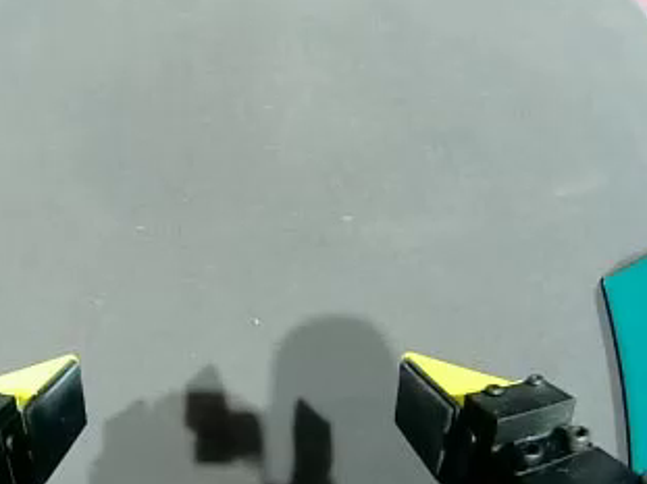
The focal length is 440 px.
Find the real distance, not the image one, between the spot at pixel (111, 464) and the spot at pixel (514, 404). Roughly is fine. Tell me briefly. -> Somewhere around 228 millimetres.
What depth does the camera see the spot at pixel (514, 404) at? Roughly is fine. Answer in a sentence. -> Its depth is about 80 millimetres.
How far into the scene is the spot at pixel (55, 333), counting from the camera? Roughly is fine. Tell me briefly. -> Roughly 232 millimetres.
Which would the camera see as farther away: the spot at pixel (111, 464) or the spot at pixel (69, 17)? Answer in a sentence. -> The spot at pixel (69, 17) sits farther back.
How far away does the spot at pixel (475, 298) sit from the point where this was shot? Roughly is fine. Answer in a sentence. -> It's roughly 280 millimetres from the lens.
Report the depth value at the spot at pixel (591, 121). Roughly is fine. Tell me briefly. -> 356 millimetres.
What's the depth of the spot at pixel (223, 262) in this frame? Roughly is fine. Answer in a sentence. -> The camera is 265 millimetres from the spot at pixel (223, 262).
